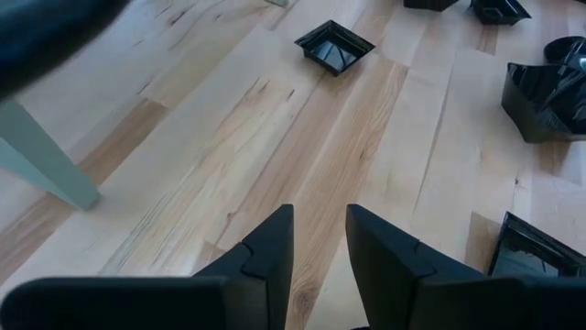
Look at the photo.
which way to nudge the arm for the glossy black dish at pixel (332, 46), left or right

right

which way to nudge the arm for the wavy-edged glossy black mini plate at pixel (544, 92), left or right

right

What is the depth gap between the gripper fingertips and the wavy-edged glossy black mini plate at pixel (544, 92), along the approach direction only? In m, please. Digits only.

0.194

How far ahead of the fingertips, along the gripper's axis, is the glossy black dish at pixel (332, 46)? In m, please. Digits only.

0.245

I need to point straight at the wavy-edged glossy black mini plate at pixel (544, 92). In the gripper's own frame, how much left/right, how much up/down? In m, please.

0.229 to the right, 0.028 up

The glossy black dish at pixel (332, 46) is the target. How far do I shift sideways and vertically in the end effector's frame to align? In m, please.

0.029 to the right, 0.070 up

